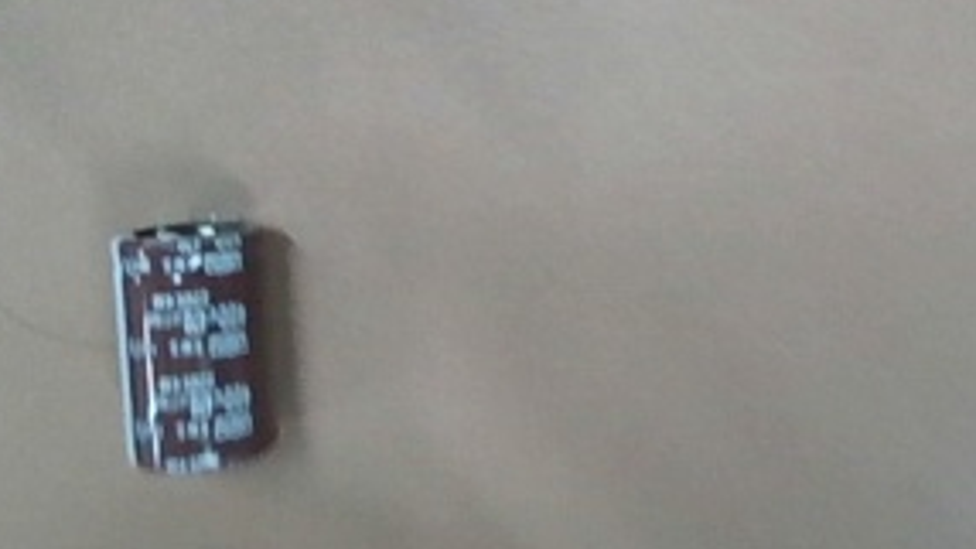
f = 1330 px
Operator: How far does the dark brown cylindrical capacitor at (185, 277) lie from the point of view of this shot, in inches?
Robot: I'd say 10.1 inches.
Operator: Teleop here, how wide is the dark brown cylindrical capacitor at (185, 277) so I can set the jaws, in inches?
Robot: Close to 1.0 inches.
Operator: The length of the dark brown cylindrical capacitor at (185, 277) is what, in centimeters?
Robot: 4.8 centimeters, roughly.
